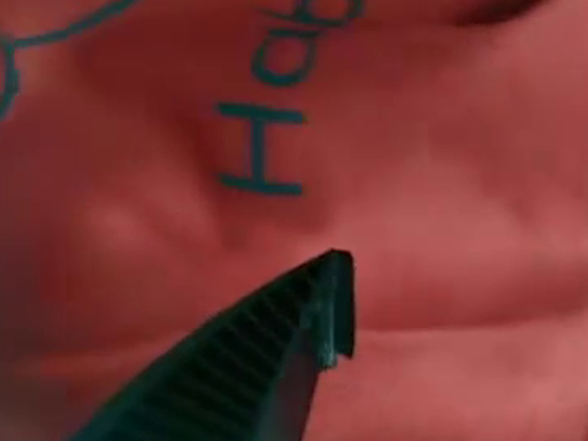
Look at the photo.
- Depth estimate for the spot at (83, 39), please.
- around 6.3 in
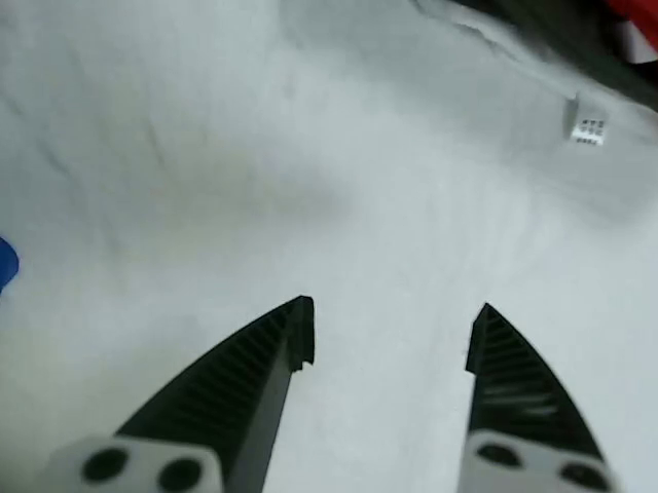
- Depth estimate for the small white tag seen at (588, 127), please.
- around 7.2 in
